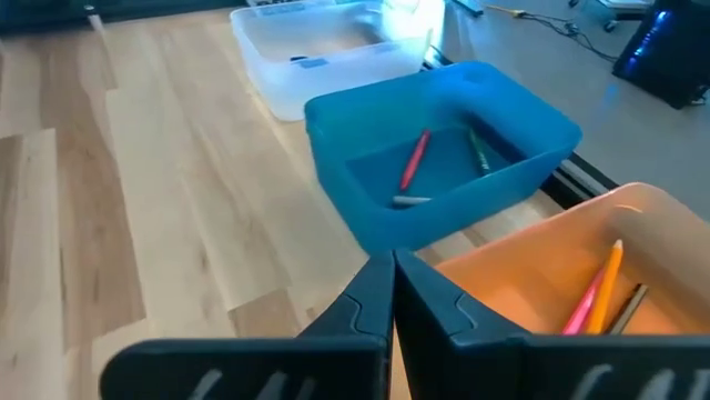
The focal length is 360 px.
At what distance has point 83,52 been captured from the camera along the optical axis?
1.382 feet

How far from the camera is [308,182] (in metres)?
0.309

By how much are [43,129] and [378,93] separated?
30.8cm

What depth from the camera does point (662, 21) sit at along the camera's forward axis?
6.817ft

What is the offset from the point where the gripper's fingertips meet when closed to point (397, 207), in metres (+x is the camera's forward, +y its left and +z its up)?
(0.186, -0.019, 0.014)

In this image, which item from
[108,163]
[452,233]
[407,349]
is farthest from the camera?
[108,163]

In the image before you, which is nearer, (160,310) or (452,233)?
(160,310)

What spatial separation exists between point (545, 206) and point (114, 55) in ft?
1.632

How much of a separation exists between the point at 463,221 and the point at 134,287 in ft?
0.758

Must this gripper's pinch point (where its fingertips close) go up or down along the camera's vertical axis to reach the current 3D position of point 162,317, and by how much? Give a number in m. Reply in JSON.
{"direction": "down", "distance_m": 0.053}

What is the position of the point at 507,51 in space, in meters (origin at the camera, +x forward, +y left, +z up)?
(2.450, -0.997, 1.024)

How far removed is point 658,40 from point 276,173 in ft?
8.963

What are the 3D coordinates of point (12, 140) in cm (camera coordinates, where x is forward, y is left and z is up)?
(31.4, 30.7, 5.4)

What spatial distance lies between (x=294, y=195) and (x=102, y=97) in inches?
9.62

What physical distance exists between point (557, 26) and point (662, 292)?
3.231 m

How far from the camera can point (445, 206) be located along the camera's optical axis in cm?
22.8

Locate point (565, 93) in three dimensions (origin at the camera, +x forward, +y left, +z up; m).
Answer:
(2.129, -1.211, 0.640)

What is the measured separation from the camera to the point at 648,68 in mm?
2195

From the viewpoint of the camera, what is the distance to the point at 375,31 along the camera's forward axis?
466mm

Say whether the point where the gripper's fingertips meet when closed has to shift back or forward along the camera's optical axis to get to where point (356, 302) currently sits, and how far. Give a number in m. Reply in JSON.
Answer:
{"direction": "back", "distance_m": 0.039}

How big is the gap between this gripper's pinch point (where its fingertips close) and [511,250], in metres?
0.136

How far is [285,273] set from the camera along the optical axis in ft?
0.817

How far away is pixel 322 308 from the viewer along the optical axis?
234mm

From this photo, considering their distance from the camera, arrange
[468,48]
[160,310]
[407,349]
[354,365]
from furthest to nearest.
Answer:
[468,48], [160,310], [407,349], [354,365]

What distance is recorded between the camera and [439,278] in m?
0.083

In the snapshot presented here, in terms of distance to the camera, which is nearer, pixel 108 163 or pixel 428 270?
pixel 428 270
